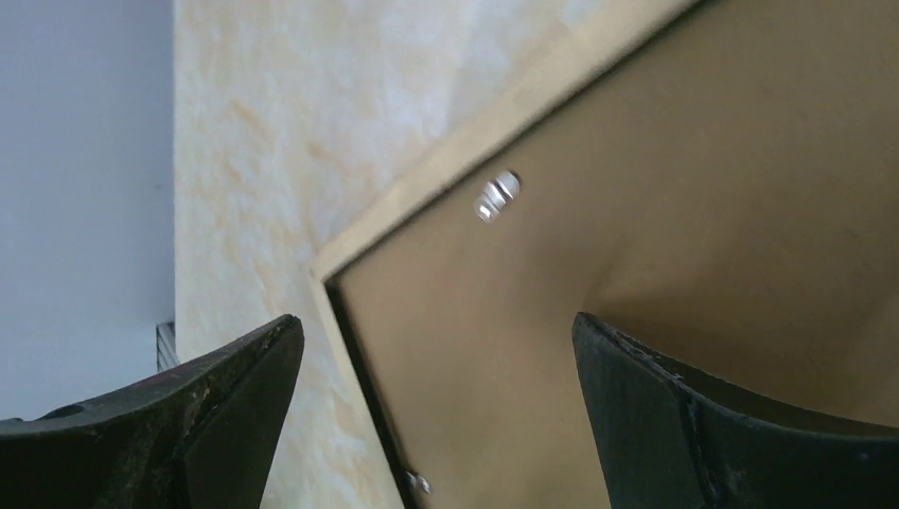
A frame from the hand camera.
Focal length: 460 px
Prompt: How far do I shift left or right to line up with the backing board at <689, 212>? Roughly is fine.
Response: Right 7 centimetres

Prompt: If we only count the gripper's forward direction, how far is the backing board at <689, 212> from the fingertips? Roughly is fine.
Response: 1 centimetre

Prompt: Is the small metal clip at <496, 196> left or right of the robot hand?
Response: Right

